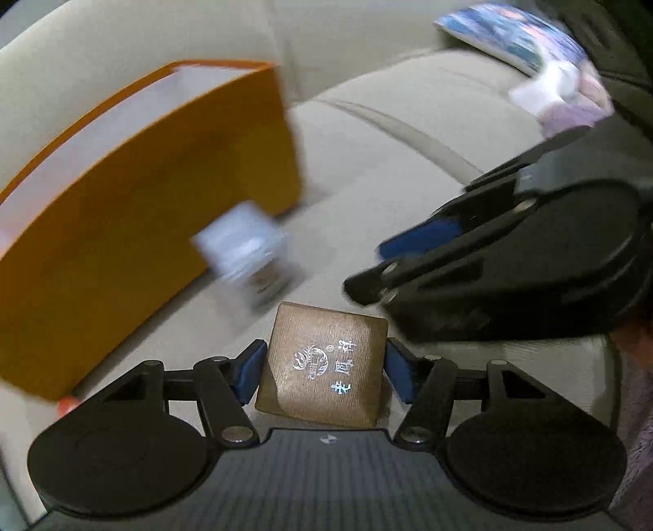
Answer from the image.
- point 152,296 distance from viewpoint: 20.8 centimetres
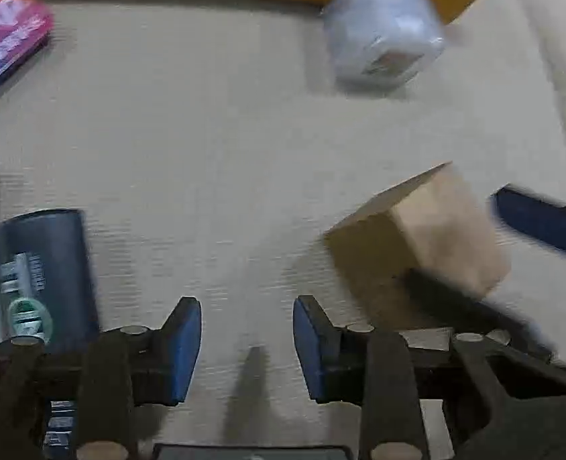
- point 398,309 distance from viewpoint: 21.1 centimetres
